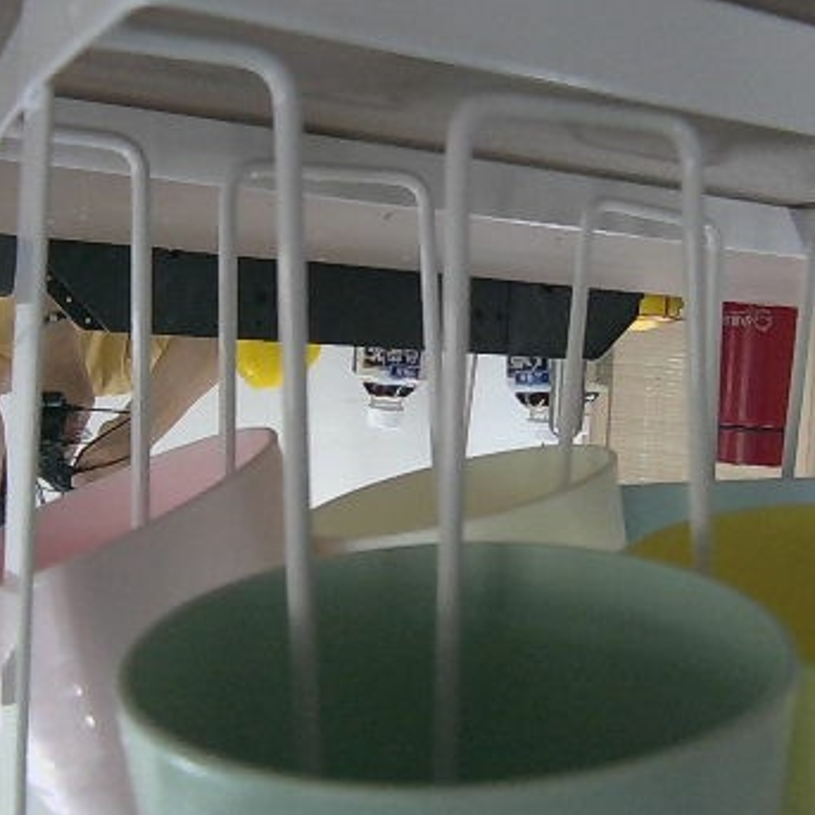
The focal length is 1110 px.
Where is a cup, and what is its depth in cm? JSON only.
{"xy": [607, 806], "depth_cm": 9.4}
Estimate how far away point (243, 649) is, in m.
0.149
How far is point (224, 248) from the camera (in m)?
0.219
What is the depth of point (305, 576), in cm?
14.4
